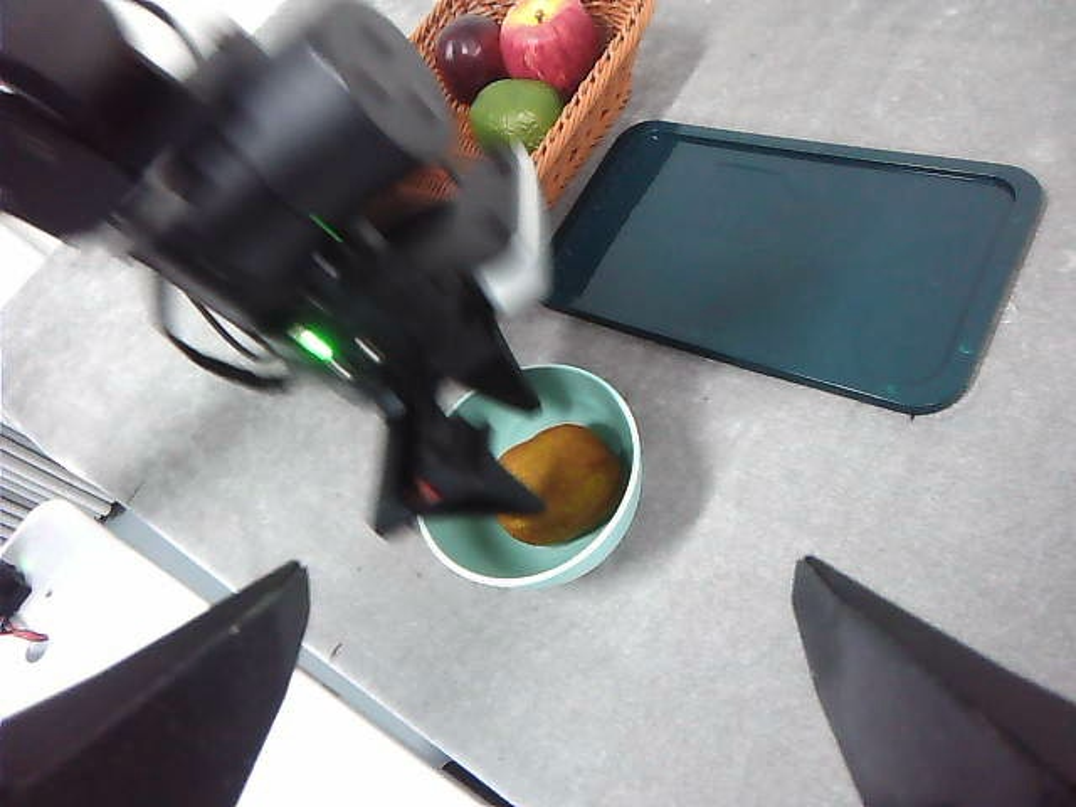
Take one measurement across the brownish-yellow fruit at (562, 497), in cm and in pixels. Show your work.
Real size ≈ 5.5 cm
Opposite edges: (532, 437), (580, 533)
Size in pixels = √((580 − 532)² + (533 − 437)²) = 107 px
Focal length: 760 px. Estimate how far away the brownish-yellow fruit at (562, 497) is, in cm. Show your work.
Depth = focal length × real size ÷ size in pixels = 760 × 5.5 ÷ 107 = 39.1 cm
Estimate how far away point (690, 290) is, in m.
0.46
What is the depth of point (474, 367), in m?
0.30
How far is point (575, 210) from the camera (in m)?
0.53
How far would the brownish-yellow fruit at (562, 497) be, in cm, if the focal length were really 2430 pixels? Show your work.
Depth = focal length × real size ÷ size in pixels = 2430 × 5.5 ÷ 107 = 124.9 cm
